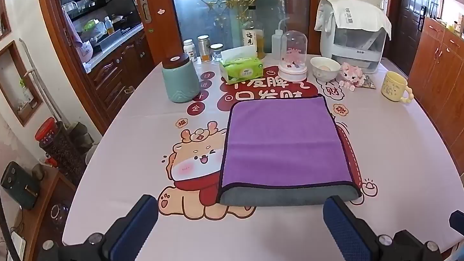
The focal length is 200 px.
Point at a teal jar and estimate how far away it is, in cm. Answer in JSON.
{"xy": [179, 79], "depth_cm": 55.4}
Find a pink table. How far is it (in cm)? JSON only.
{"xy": [167, 250], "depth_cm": 31.5}
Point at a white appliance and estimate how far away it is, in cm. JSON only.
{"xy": [352, 36], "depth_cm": 58.7}
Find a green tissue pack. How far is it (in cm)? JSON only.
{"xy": [241, 68], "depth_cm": 62.8}
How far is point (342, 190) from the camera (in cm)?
35.2
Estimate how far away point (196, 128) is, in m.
0.529
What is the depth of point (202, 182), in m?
0.414
